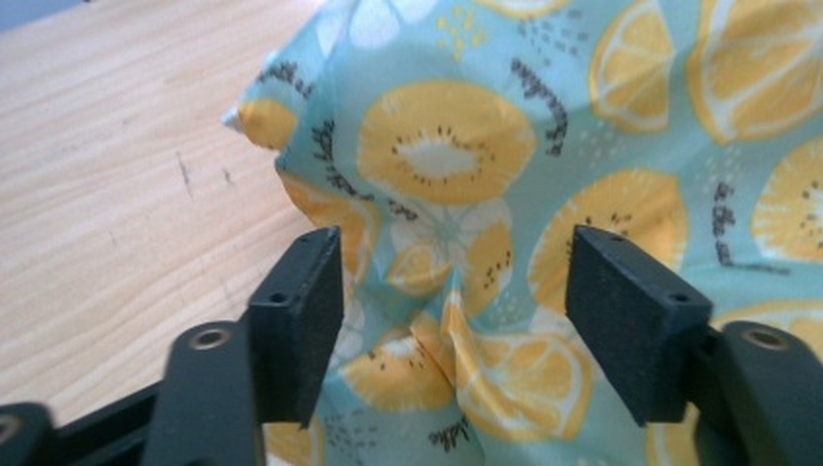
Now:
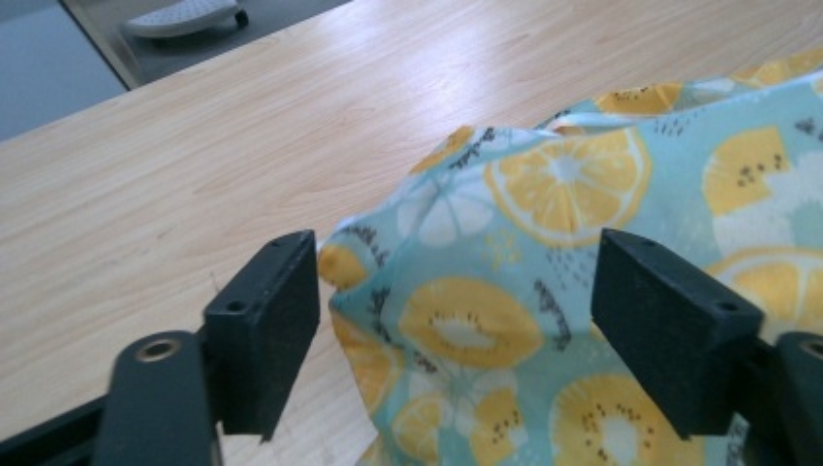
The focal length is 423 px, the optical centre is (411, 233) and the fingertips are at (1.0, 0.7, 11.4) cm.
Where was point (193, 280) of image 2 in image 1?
[158, 160]
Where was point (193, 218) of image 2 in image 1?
[162, 104]
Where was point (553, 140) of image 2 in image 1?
out of view
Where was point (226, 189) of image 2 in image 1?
[199, 77]
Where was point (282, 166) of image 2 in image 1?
[260, 54]
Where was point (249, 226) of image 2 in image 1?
[221, 108]
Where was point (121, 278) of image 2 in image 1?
[81, 161]
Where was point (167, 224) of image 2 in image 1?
[134, 110]
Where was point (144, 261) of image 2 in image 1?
[107, 145]
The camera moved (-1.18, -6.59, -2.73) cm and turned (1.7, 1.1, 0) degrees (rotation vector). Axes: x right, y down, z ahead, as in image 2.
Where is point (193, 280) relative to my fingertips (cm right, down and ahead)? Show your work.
Same point in image 1: (158, 160)
Lens distortion: small
Without the rotation = (158, 160) rotated by (-1.7, -1.1, 0) degrees = (148, 172)
Disparity in y = 172 − 280 = -108 px
Pixels from centre = 172 − 233 = -61 px
Depth = (focal length × move down − pixels from centre × move ahead) / disparity = (423 × (-6.59) − (-61) × (-2.73)) / (-108) = (-2787.57 − 166.53) / (-108) = -2954.1 / (-108) = 27.4 cm
Right of the camera ≈ -14.3 cm
Down from the camera ≈ 3.1 cm
From the fingertips = (right, down, depth) − fingertips = (-14.3, 3.1, 27.4) − (1.0, 0.7, 11.4) = (-15.3, 2.4, 16.0) cm
Would the fingertips close on that exact spot? no
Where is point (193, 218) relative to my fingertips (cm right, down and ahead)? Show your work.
Same point in image 1: (162, 104)
Lens distortion: small
Without the rotation = (162, 104) rotated by (-1.7, -1.1, 0) degrees = (153, 116)
Disparity in y = 116 − 218 = -102 px
Pixels from centre = 116 − 233 = -117 px
Depth = (focal length × move down − pixels from centre × move ahead) / disparity = (423 × (-6.59) − (-117) × (-2.73)) / (-102) = (-2787.57 − 319.41) / (-102) = -3106.98 / (-102) = 30.5 cm
Right of the camera ≈ -15.9 cm
Down from the camera ≈ -1.1 cm
From the fingertips = (right, down, depth) − fingertips = (-15.9, -1.1, 30.5) − (1.0, 0.7, 11.4) = (-16.9, -1.8, 19.1) cm
Would the fingertips close on that exact spot? no
